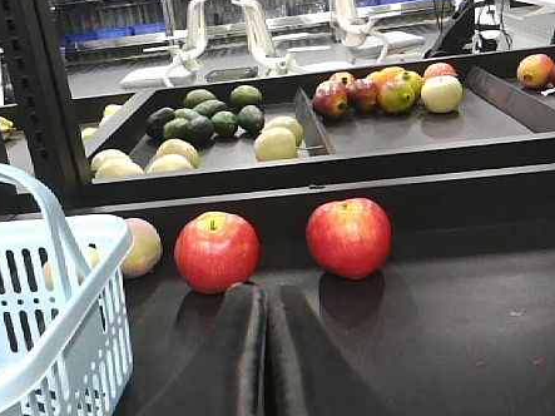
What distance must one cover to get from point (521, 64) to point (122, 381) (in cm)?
120.5

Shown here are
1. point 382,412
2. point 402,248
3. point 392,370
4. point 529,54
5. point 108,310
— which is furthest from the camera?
point 529,54

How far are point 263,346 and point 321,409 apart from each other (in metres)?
0.025

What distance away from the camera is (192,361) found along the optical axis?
8.7cm

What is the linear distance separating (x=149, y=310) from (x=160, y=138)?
2.298 ft

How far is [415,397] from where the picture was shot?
52.9 centimetres

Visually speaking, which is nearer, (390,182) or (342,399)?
(342,399)

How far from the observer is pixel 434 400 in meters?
0.523

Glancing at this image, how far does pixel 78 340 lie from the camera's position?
1.498 feet

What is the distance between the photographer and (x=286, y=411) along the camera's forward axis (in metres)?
0.082

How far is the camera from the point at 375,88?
1372 mm

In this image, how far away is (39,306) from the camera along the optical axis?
1.993 feet

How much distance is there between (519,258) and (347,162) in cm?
27.9

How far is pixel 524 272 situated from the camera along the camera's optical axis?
2.289 feet

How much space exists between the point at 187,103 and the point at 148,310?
893 millimetres

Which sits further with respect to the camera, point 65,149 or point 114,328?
point 65,149

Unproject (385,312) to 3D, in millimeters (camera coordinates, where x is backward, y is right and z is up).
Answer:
(-652, 111, -108)

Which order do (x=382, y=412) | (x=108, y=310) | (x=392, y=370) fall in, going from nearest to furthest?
(x=382, y=412) < (x=108, y=310) < (x=392, y=370)

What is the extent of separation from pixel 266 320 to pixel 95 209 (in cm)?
77.2

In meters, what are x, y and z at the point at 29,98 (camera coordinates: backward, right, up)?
(-0.805, -0.327, 0.144)

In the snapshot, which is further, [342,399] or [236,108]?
[236,108]

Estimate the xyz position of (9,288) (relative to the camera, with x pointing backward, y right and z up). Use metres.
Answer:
(-0.601, -0.259, -0.078)

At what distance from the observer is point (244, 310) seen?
0.104 metres
